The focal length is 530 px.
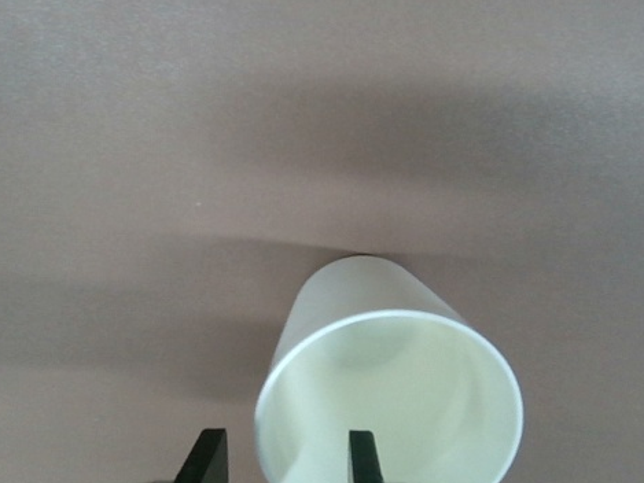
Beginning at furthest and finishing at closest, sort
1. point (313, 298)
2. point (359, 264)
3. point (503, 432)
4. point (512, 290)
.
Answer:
1. point (512, 290)
2. point (359, 264)
3. point (313, 298)
4. point (503, 432)

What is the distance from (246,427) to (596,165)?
189 millimetres

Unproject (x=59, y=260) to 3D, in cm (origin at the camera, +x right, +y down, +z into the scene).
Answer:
(-10.6, 0.8, 21.4)

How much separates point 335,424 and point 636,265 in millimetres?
148

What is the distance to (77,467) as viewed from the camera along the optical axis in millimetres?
242

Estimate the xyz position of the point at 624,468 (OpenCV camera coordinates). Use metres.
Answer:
(0.154, 0.116, 0.262)

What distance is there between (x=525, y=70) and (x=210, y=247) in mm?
140

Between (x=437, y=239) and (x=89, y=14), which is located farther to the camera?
(x=437, y=239)

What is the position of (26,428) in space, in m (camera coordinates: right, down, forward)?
(-0.135, 0.085, 0.235)

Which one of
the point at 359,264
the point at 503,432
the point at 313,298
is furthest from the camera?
the point at 359,264

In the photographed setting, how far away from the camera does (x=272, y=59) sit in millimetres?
199

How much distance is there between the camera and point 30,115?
0.651ft

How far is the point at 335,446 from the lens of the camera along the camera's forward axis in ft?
0.61

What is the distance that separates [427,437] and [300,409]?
0.05m

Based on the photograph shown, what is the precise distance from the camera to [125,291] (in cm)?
22.0

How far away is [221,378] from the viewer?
0.766 feet

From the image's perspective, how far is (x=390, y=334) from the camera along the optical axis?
0.23 metres

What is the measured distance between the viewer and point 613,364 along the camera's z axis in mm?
244

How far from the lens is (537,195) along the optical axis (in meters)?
0.22

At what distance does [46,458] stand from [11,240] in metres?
0.11

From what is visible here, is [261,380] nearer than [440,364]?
No

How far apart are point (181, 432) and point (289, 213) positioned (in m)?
0.12

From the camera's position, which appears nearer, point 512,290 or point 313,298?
point 313,298
